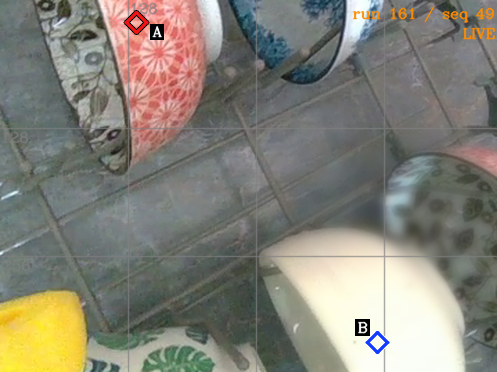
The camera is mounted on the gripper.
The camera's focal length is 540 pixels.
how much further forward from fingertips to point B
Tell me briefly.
Point B: 75 millimeters.
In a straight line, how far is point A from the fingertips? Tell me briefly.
The gap is 124 millimeters.
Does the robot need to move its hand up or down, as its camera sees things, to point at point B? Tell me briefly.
Go down.
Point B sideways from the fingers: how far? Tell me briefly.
21 millimeters to the right, more or less.
